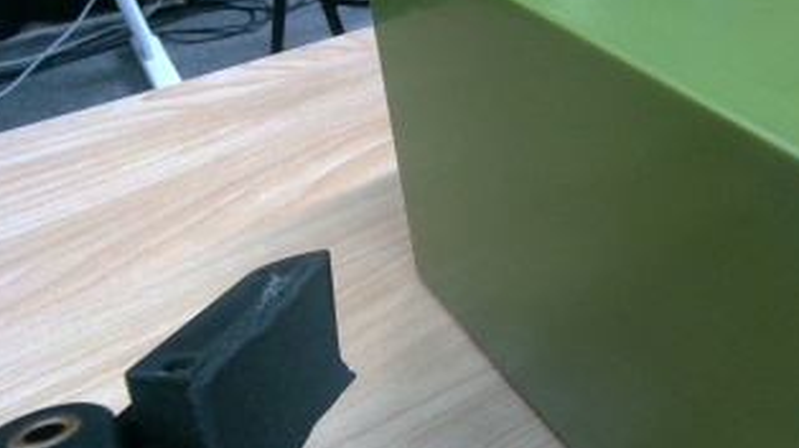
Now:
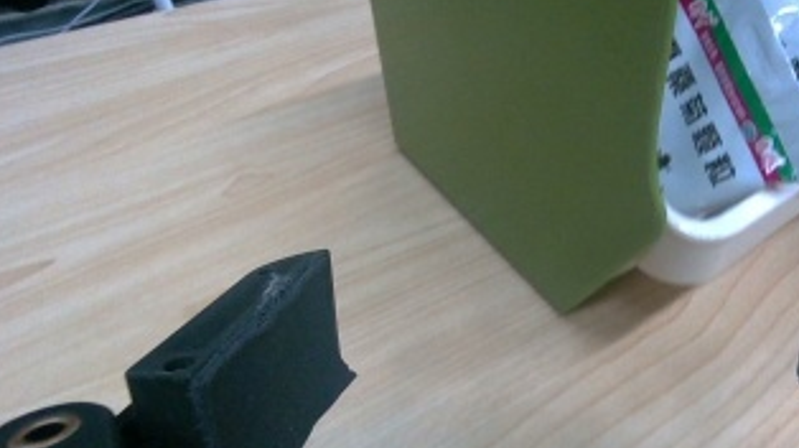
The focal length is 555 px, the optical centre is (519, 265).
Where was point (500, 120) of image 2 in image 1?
[559, 308]
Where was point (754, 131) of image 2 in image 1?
out of view
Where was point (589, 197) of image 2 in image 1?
[684, 431]
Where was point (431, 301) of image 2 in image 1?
out of view
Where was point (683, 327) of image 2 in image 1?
out of view
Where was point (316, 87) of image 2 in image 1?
[318, 191]
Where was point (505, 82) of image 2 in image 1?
[571, 277]
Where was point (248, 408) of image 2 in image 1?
on the gripper
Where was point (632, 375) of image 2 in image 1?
out of view
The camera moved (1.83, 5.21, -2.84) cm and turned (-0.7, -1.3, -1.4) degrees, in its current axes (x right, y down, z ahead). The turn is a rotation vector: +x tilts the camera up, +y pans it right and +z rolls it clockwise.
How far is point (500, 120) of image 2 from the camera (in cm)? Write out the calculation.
Match in image 1: (559, 308)
Lens distortion: small
Corrected for the turn = (559, 308) rotated by (0.7, 1.3, 1.4) degrees = (571, 302)
Shift in y = 302 − 120 = 182 px
Pixels from centre = 302 − 265 = 37 px
Depth = (focal length × move down − pixels from centre × move ahead) / shift = (555 × 5.21 − 37 × (-2.84)) / 182 = (2891.55 − (-105.08)) / 182 = 2996.63 / 182 = 16.5 cm
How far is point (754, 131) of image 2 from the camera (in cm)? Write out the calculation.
Match in image 1: out of view, so can't triangulate
Depth by eye ≈ 14.2 cm
